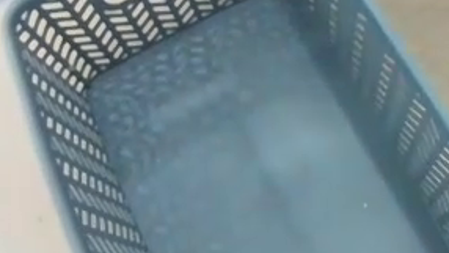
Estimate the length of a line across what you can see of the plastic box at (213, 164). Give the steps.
Real span ~ 22.2 cm
Endpoints: (74, 249), (402, 52)
Span in pixels = sqrt((402 - 74)**2 + (249 - 52)**2) = 383 px
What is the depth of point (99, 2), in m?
0.40
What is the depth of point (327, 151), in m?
0.43
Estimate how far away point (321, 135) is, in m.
0.44
